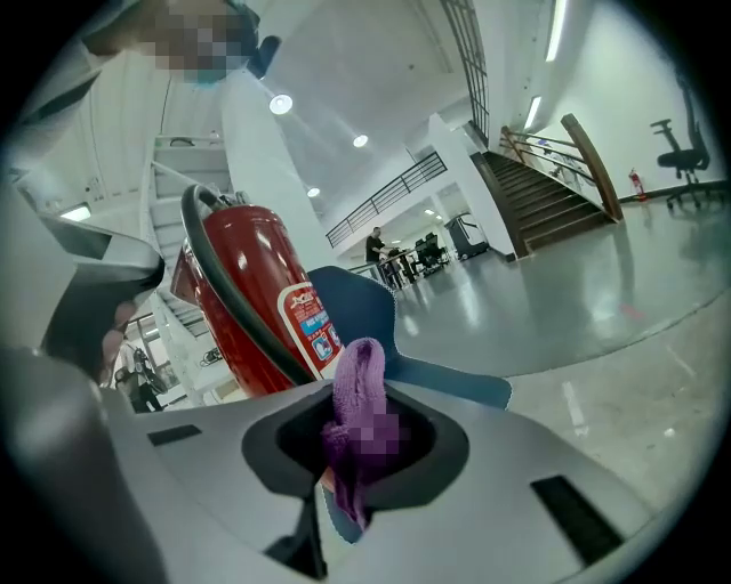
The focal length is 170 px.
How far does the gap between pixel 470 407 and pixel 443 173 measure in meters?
6.281

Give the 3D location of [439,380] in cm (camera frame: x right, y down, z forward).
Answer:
(17.9, 20.3, 36.4)

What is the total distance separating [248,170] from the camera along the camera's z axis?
0.542m

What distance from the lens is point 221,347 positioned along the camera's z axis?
5.18 inches

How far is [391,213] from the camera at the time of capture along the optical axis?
5.766 meters

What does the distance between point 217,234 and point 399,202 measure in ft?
20.820

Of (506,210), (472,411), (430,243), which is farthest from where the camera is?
(430,243)

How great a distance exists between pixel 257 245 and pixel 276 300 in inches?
2.11

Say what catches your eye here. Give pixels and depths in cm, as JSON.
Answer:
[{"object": "cloth", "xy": [356, 389], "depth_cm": 8.5}]

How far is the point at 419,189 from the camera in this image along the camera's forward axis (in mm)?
4986

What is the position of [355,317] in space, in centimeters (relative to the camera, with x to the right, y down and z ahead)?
(-2.3, 7.0, 52.1)

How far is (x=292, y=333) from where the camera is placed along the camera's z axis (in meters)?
0.138

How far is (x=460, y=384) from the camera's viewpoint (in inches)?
12.38

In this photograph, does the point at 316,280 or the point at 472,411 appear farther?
the point at 316,280

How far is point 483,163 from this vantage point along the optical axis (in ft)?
4.587

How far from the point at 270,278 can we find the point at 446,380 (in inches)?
15.85

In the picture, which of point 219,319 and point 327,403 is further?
point 219,319

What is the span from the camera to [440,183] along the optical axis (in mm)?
4593
